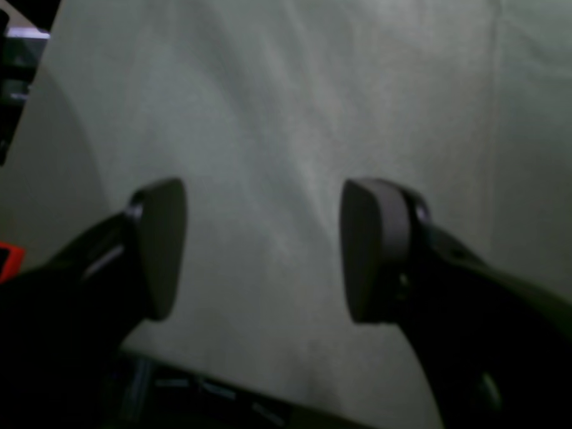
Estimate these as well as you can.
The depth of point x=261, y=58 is 0.24 m.
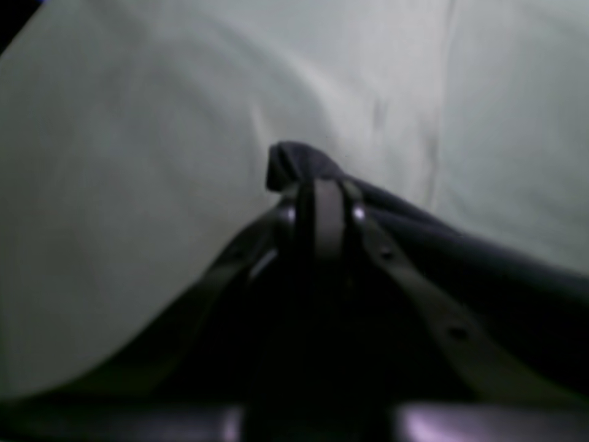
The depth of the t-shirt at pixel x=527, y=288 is 0.13 m.
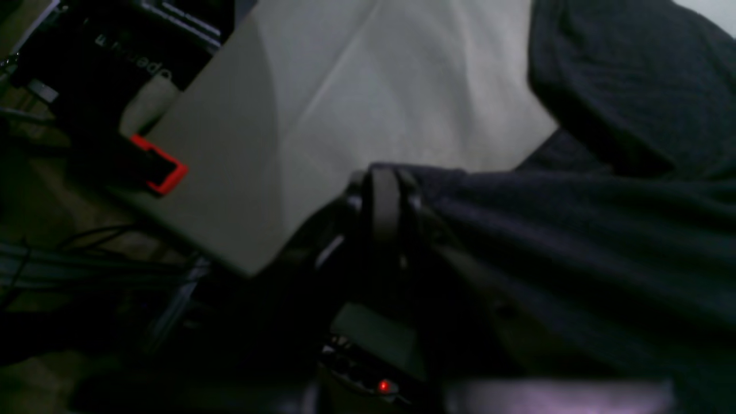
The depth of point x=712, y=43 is 0.31 m.
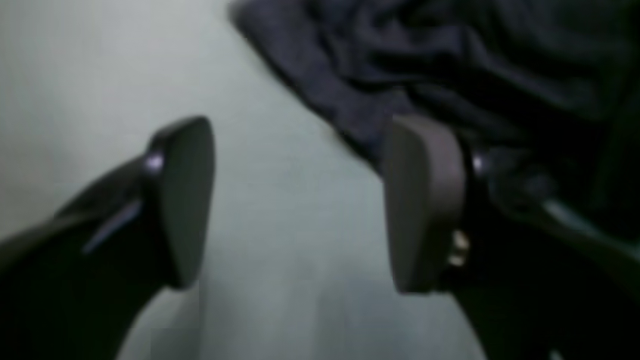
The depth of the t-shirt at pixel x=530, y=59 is 0.20 m.
